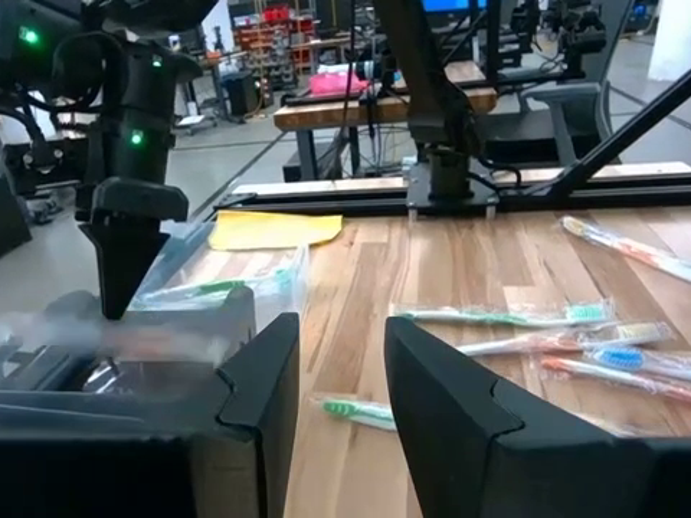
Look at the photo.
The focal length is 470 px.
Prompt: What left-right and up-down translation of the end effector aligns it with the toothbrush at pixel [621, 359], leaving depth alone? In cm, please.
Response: Translate 25.0 centimeters right and 14.8 centimeters down.

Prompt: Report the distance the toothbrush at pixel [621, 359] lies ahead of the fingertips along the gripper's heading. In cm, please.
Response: Around 23.4 centimeters to go.

